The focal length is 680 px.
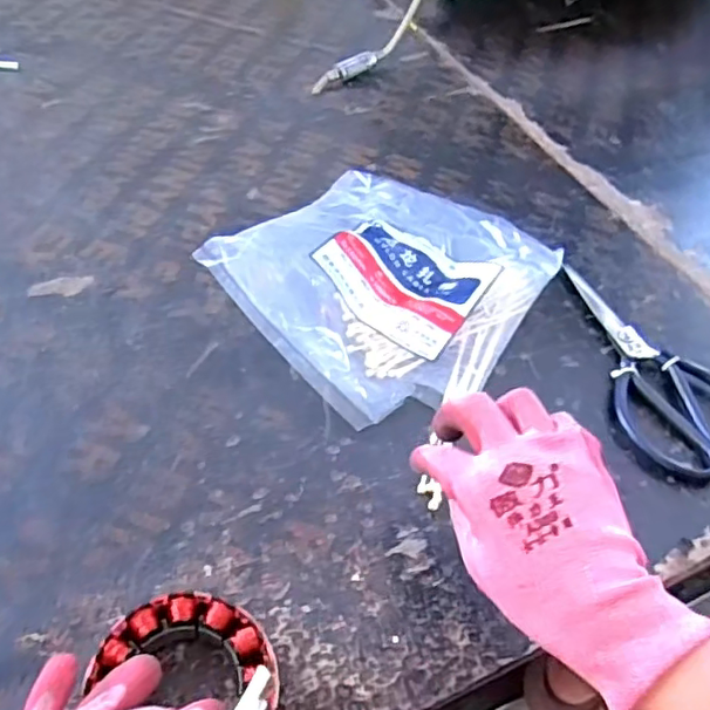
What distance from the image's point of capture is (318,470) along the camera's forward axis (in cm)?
42.4

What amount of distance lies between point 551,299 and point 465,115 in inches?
10.63

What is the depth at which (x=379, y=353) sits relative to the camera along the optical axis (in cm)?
48.4

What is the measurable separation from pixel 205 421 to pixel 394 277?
18.0 cm

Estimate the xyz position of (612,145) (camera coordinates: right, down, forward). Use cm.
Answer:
(26.1, -21.3, 71.7)

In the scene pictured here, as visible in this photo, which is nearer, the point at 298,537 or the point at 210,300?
the point at 298,537

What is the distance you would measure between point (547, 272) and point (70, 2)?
24.98 inches

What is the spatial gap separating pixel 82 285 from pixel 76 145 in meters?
0.186

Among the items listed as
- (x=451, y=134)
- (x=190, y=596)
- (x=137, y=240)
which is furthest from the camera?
(x=451, y=134)

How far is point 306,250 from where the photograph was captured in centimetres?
48.1

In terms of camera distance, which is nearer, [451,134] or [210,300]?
[210,300]

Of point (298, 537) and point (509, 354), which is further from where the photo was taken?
point (509, 354)

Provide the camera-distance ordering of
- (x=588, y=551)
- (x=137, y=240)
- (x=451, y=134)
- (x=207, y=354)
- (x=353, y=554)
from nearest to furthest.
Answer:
(x=588, y=551), (x=353, y=554), (x=207, y=354), (x=137, y=240), (x=451, y=134)

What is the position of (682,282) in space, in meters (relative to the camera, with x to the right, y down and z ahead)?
(0.272, -0.060, 0.588)

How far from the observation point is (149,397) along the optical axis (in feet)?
1.453

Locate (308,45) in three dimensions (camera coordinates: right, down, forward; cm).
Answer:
(-5.5, -35.8, 79.5)

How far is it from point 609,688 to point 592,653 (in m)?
0.014

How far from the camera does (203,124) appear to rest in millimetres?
659

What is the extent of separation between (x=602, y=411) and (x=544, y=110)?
39.6cm

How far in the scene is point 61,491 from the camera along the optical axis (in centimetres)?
39.3

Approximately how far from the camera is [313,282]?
472 mm

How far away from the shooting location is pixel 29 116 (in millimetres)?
635

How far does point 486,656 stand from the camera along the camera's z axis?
364mm
